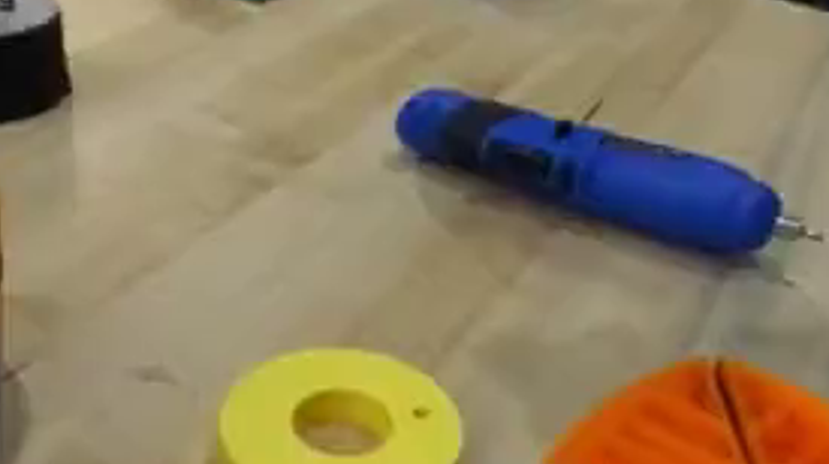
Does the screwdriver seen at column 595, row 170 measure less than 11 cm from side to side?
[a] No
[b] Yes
b
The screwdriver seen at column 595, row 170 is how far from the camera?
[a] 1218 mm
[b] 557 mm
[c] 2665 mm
b
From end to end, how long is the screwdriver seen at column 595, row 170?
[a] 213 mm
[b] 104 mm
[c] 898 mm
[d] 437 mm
a
